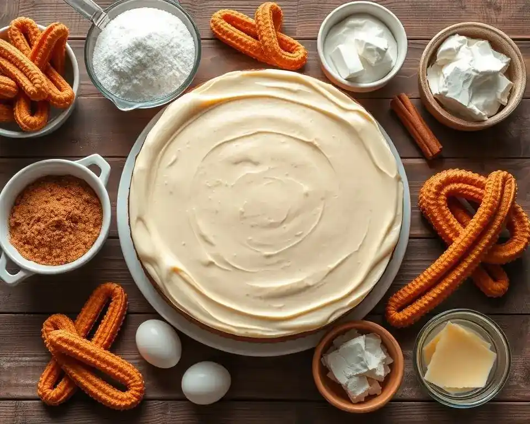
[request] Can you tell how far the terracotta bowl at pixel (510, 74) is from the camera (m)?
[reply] 0.953 m
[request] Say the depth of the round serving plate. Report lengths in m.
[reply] 0.897 m
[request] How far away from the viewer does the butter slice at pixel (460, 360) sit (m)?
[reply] 0.904 m
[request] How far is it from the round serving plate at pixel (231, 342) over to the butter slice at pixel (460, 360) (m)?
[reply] 0.229 m
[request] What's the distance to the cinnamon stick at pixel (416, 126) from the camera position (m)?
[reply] 0.960 m
